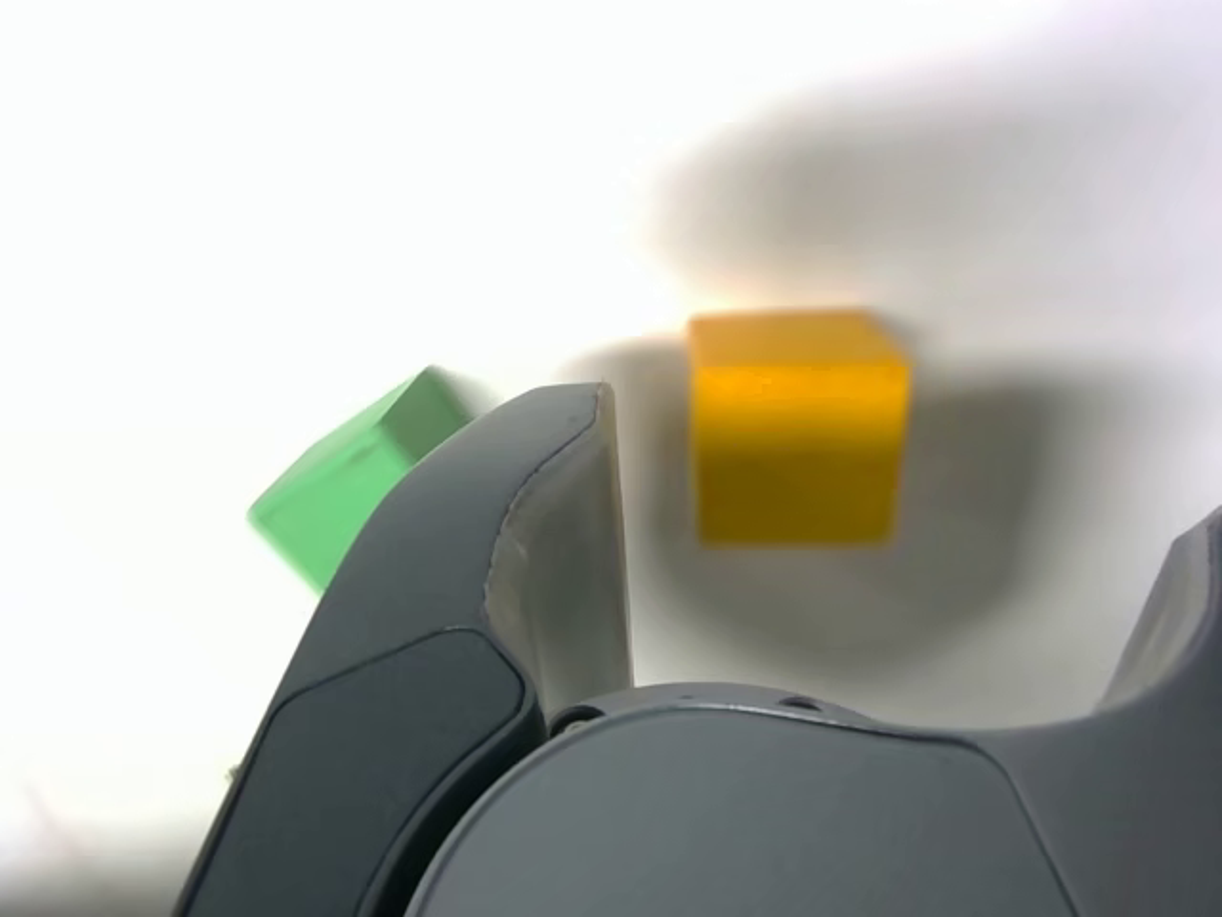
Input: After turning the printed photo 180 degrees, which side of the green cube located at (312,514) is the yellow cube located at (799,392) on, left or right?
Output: left
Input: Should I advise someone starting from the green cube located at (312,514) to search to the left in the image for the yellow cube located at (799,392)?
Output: no
